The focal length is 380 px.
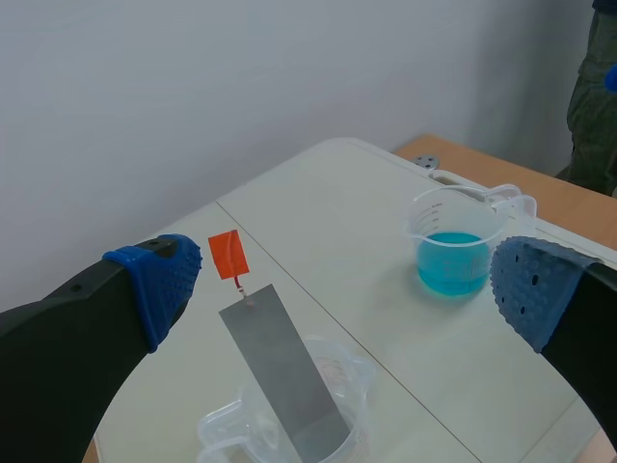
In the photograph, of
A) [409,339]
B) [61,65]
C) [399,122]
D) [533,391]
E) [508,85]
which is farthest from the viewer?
[508,85]

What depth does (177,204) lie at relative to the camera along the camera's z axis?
0.74m

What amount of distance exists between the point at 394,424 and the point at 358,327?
0.10 metres

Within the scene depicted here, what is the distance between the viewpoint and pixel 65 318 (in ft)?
0.22

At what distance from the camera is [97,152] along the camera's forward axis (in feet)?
2.03

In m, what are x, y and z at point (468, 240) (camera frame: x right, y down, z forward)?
(0.174, 0.002, 0.421)

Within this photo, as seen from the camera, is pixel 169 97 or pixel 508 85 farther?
pixel 508 85

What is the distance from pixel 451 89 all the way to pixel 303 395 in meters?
1.04

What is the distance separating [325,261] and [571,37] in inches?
57.33

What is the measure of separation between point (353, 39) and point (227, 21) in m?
0.29

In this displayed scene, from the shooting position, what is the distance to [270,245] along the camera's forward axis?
0.52m

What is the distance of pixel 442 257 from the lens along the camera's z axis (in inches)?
14.19

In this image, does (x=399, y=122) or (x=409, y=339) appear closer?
(x=409, y=339)

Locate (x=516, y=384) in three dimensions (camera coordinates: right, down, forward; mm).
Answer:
(172, 122, 316)

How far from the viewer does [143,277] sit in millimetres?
88

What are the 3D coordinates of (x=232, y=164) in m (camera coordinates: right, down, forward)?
(-0.161, -0.153, 0.774)

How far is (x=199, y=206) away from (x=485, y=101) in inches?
37.58

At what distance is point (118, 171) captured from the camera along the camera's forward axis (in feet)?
2.13

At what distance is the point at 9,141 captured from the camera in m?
0.54

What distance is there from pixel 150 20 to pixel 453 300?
595 mm

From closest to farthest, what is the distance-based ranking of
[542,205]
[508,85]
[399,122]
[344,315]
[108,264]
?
[108,264]
[344,315]
[542,205]
[399,122]
[508,85]

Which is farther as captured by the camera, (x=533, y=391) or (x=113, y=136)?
(x=113, y=136)

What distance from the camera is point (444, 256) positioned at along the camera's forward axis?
0.36m
